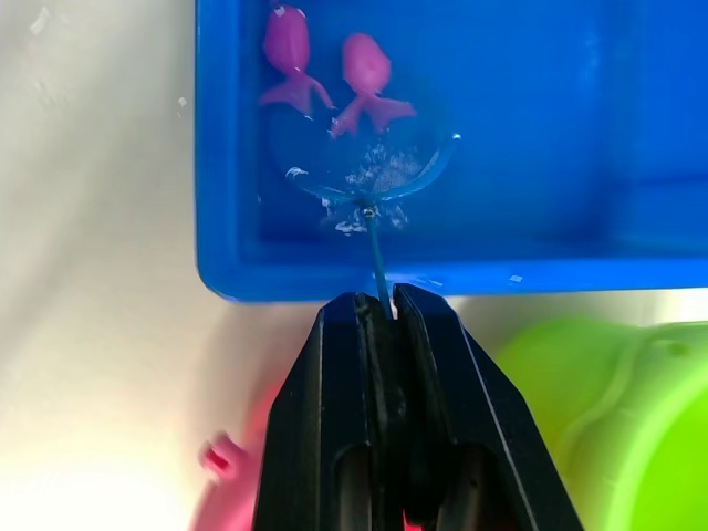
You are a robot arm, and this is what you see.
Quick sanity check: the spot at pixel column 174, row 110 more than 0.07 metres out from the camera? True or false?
True
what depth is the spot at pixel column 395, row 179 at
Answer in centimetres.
17.0 centimetres
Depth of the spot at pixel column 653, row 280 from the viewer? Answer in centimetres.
13.9 centimetres
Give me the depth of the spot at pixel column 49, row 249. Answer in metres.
0.177 metres
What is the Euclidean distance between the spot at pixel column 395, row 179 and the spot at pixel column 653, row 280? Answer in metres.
0.095 metres
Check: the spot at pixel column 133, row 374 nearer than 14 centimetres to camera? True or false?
False
